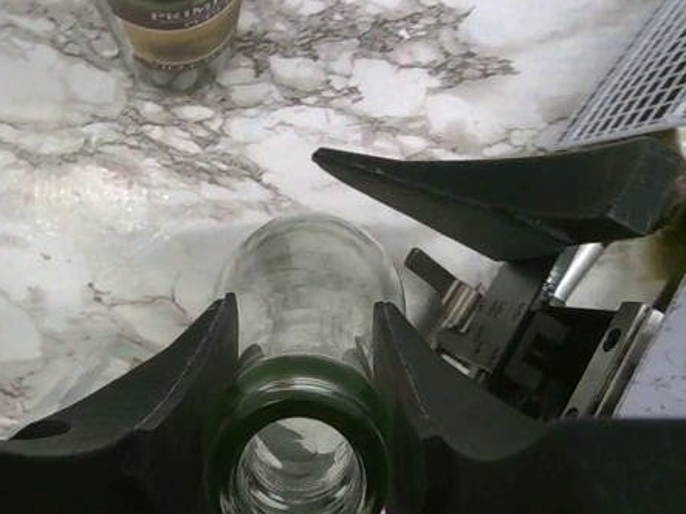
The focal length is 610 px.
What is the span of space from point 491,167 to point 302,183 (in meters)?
0.259

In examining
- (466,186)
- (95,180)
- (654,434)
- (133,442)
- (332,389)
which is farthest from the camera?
(95,180)

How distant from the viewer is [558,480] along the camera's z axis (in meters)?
0.037

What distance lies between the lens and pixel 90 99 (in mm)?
390

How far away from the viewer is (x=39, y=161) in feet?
1.263

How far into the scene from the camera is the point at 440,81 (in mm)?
441

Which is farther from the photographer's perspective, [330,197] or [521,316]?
[330,197]

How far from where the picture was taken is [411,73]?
436mm

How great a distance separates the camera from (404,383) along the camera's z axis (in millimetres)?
94

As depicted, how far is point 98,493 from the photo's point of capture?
58mm

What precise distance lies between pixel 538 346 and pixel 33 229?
13.22 inches

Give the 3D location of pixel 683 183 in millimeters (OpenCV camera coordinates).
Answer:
(225, -49, 398)

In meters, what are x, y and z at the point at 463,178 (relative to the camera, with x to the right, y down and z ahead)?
(0.035, -0.023, 0.178)

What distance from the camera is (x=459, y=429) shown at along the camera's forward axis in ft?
0.241

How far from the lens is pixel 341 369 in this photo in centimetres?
11.8

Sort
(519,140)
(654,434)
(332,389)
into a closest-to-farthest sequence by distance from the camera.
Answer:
(654,434)
(332,389)
(519,140)

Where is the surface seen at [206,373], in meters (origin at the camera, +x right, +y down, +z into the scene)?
(-0.023, 0.020, 0.104)

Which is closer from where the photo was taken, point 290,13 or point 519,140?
point 290,13

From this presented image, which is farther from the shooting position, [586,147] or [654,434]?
[586,147]

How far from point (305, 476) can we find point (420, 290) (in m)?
0.330

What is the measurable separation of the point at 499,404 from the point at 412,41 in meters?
0.392

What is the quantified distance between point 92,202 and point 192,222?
0.216 feet

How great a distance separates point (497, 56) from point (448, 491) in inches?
17.51
